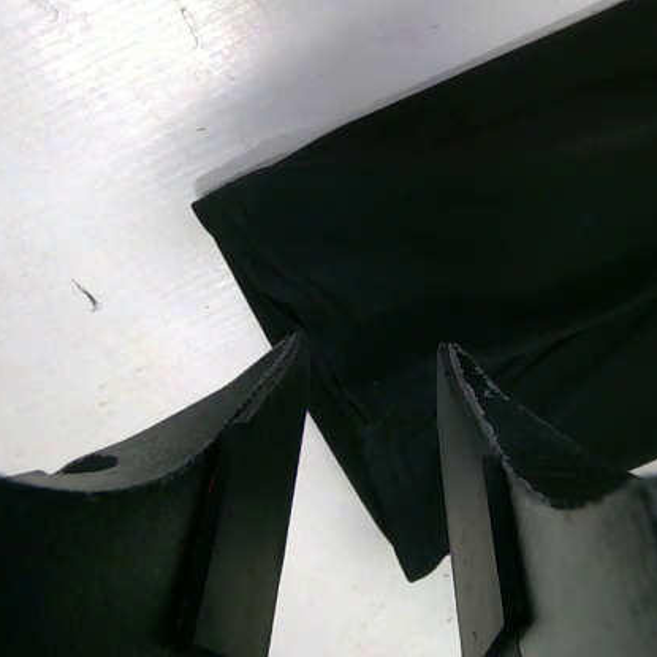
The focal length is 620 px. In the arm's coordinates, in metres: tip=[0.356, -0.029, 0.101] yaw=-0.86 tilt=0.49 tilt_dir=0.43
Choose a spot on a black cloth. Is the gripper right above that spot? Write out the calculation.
Black cloth: pixel (643, 209)
Where the gripper would land: (348, 233)
Offset right in the picture ≈ 0.116 m
Offset up in the picture ≈ 0.004 m
Picture right, in the arm's axes = (cos(yaw), sin(yaw)) = (cos(-0.86), sin(-0.86)) = (0.652, -0.758)
Picture up, in the arm's axes = (-sin(yaw), cos(yaw)) = (0.758, 0.652)
Move = offset right * picture right + offset up * picture up = 0.116 * (0.652, -0.758) + 0.004 * (0.758, 0.652) = (0.079, -0.085) m
Goal = tip + move = (0.356, -0.029) + (0.079, -0.085) = (0.435, -0.114) m
Distance to move = sqrt(0.079^2 + (-0.085)^2) = 0.116 m
Lined up (within 0.02 m)? 0.116 >= 0.02, so no
